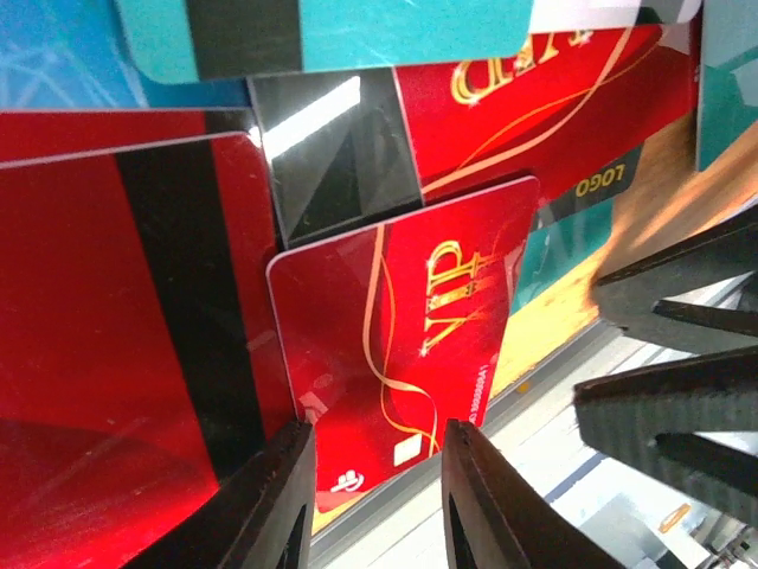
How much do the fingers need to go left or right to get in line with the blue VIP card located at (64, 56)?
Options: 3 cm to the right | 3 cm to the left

3 cm to the left

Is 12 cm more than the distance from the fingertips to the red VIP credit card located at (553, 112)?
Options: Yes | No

Yes

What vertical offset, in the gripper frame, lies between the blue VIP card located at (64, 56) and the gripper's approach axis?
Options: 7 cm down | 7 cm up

7 cm up

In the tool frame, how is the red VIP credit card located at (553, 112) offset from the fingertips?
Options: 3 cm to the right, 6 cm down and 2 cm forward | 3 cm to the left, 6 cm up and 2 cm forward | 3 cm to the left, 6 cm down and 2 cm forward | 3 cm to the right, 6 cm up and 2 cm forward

3 cm to the right, 6 cm up and 2 cm forward

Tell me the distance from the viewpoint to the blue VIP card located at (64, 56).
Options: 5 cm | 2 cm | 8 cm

5 cm

